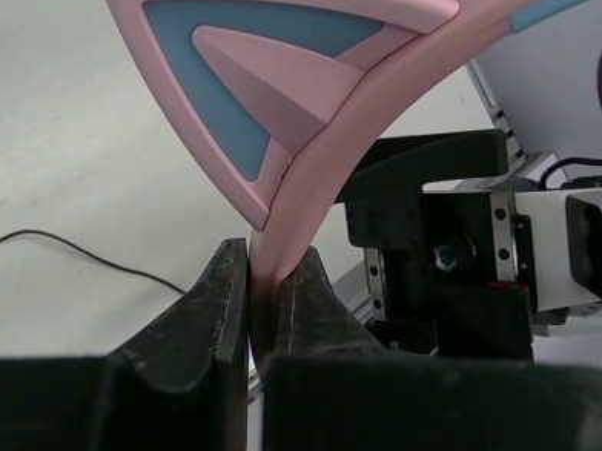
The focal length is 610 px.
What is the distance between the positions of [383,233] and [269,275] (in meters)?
0.220

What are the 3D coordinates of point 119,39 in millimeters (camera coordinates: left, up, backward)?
(156, 160, -505)

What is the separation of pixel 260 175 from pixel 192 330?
1.23 inches

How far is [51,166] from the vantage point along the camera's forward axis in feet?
1.528

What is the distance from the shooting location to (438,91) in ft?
2.348

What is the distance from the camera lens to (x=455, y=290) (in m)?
0.310

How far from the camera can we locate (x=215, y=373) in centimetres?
7.3

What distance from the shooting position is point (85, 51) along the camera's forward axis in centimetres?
48.9

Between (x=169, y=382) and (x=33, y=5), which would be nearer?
(x=169, y=382)

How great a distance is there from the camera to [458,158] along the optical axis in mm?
278

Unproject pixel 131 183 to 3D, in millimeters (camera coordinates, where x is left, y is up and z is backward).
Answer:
(141, 35, -498)

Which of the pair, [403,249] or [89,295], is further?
[89,295]

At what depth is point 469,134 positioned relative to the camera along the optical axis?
277mm

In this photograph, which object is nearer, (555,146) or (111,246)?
(111,246)

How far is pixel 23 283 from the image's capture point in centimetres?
44.6

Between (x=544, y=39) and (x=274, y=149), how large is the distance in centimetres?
71.5

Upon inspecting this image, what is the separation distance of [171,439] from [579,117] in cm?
79.0
